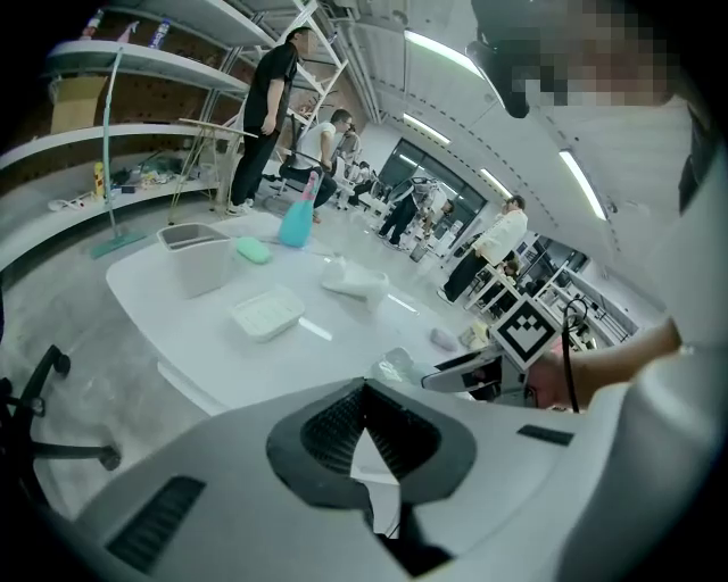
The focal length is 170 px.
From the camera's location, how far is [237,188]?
1.01 meters

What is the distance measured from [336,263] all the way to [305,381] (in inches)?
9.85

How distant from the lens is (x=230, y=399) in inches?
5.83

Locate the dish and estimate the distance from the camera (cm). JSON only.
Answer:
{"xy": [399, 363], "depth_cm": 30.1}

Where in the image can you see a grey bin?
(193, 255)

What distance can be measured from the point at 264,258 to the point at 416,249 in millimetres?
2909

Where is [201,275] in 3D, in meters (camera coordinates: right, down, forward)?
(-0.228, -0.029, 0.192)

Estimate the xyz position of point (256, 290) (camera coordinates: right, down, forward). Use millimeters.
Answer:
(-188, -9, 278)

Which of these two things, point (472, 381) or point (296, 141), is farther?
point (296, 141)

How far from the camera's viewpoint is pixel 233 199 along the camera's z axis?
3.524 feet

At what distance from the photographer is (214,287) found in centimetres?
22.7

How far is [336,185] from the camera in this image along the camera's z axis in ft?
5.46

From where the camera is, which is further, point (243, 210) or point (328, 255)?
point (243, 210)

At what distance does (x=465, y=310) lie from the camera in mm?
2500

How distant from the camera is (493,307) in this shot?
3375 millimetres

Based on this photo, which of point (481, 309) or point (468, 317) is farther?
point (481, 309)

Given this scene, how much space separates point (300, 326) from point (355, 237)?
83.22 inches

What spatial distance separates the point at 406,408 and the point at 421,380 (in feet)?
0.68

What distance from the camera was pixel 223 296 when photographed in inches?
9.21
